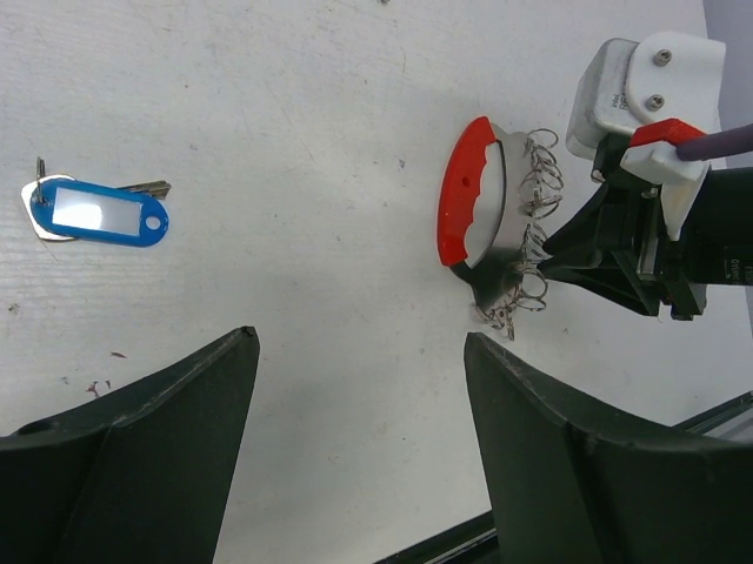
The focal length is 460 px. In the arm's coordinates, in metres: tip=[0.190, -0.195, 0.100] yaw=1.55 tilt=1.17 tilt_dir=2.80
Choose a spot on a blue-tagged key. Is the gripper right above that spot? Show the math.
Blue-tagged key: pixel (72, 208)
Spot straight below the gripper: (256, 349)
Error right in the picture ≈ -0.080 m
Error up in the picture ≈ 0.051 m
Picture right, in the arm's axes = (cos(yaw), sin(yaw)) = (cos(1.55), sin(1.55)) = (0.021, 1.000)
Picture up, in the arm's axes = (-sin(yaw), cos(yaw)) = (-1.000, 0.021)
Move = error right * picture right + error up * picture up = -0.080 * (0.021, 1.000) + 0.051 * (-1.000, 0.021) = (-0.053, -0.079) m
Goal = tip + move = (0.190, -0.195) + (-0.053, -0.079) = (0.137, -0.274) m
Distance to move = sqrt((-0.053)^2 + (-0.079)^2) = 0.095 m
Lined up (within 0.02 m)? 0.095 >= 0.02, so no
